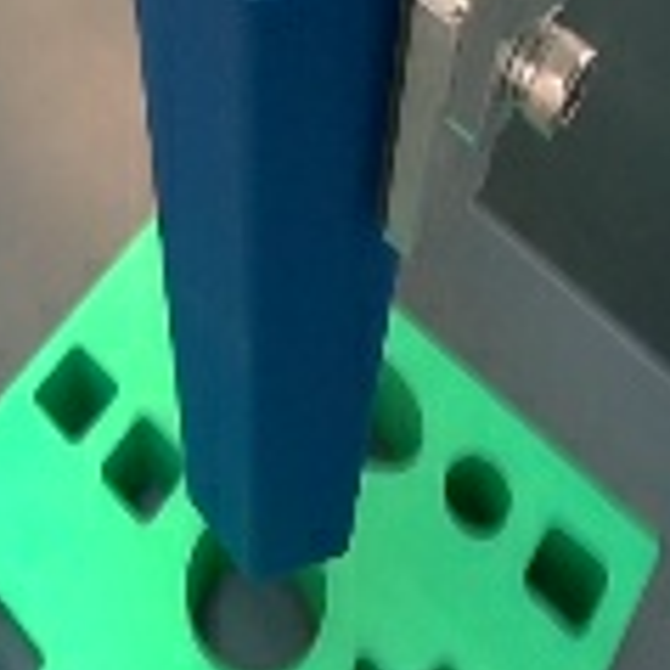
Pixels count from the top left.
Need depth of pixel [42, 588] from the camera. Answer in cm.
32.1
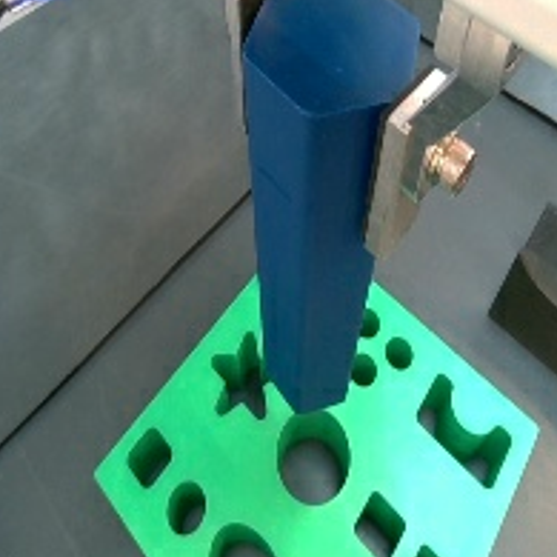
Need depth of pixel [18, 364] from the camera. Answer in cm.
37.3
